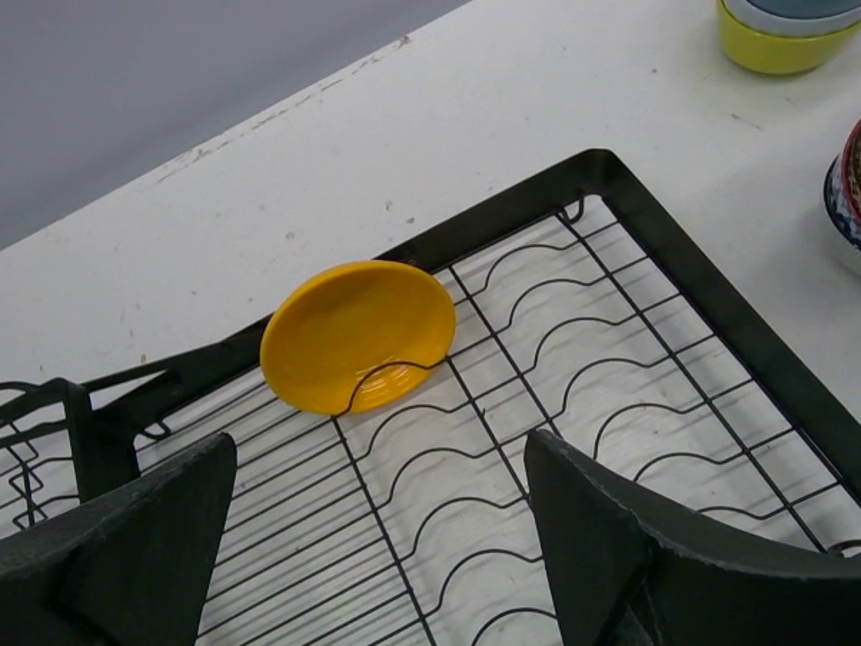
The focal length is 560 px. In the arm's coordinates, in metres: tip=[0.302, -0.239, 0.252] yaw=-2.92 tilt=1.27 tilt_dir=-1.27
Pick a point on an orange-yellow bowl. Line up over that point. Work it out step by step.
Orange-yellow bowl: pixel (356, 336)
Going straight down, the gripper lands at: (477, 531)
Gap right in the image ~ -0.069 m
Gap up in the image ~ 0.119 m
Image right, in the arm's axes = (cos(yaw), sin(yaw)) = (cos(-2.92), sin(-2.92)) = (-0.976, -0.220)
Image up, in the arm's axes = (-sin(yaw), cos(yaw)) = (0.220, -0.976)
Move = gap right * image right + gap up * image up = -0.069 * (-0.976, -0.220) + 0.119 * (0.220, -0.976) = (0.094, -0.101) m
New position = tip + move = (0.302, -0.239) + (0.094, -0.101) = (0.396, -0.340) m
Length of the move = sqrt(0.094**2 + (-0.101)**2) = 0.138 m
Lined up to begin with (within 0.02 m)? 0.138 >= 0.02, so no
